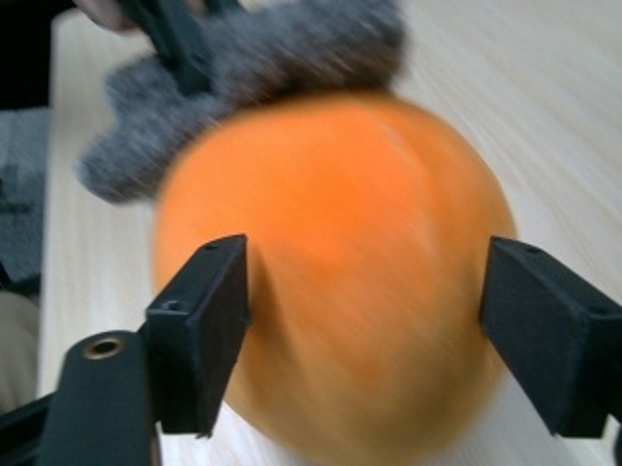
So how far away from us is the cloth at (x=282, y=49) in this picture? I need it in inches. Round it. About 6 inches.
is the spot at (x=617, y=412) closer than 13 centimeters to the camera Yes.
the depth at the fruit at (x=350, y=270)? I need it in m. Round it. About 0.11 meters.
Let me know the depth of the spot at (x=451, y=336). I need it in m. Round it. About 0.09 meters.
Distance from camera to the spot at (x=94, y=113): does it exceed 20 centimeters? Yes.
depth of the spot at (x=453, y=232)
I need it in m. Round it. About 0.10 meters.
